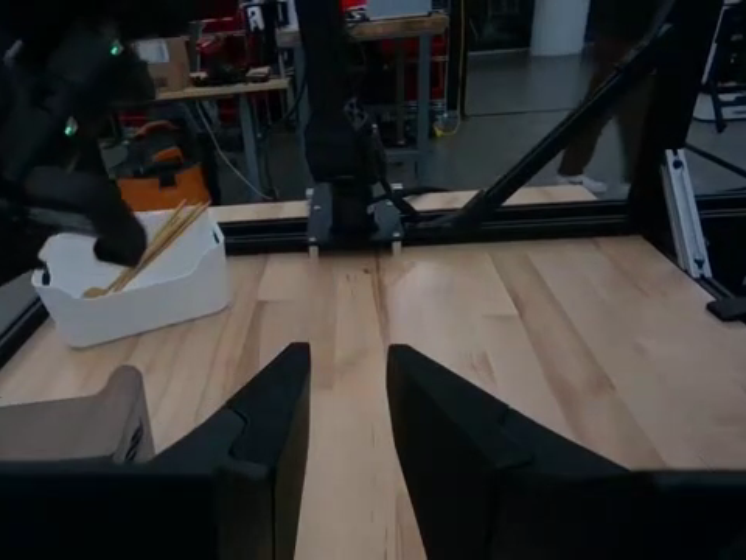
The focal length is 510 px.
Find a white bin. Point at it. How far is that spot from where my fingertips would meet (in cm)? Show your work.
Where the fingertips would meet: at (357, 372), depth ≈ 11.0 cm
White bin: at (177, 293), depth ≈ 52.7 cm
Forward = object depth - fingertip depth = 52.7 - 11.0 = 41.7 cm
Right of the fingertips ≈ -14.9 cm
Down from the fingertips ≈ -1.0 cm
Total distance = sqrt(forward^2 + right^2 + down^2) = sqrt(41.7^2 + (-14.9)^2 + (-1.0)^2) = 44.3 cm
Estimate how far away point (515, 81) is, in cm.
514.6
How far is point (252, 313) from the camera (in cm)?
55.6
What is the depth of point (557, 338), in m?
0.468
